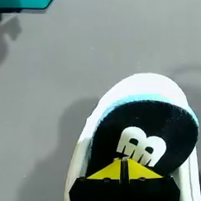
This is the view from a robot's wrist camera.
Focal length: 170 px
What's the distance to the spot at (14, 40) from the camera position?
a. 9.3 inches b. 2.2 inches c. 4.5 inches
a
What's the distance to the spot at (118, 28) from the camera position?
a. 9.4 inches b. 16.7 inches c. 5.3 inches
a
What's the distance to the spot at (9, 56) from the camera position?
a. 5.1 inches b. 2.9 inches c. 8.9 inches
c
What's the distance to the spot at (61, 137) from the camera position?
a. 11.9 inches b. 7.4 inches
b
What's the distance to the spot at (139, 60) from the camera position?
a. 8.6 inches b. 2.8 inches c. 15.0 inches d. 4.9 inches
a
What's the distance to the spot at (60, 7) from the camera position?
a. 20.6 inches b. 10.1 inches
b
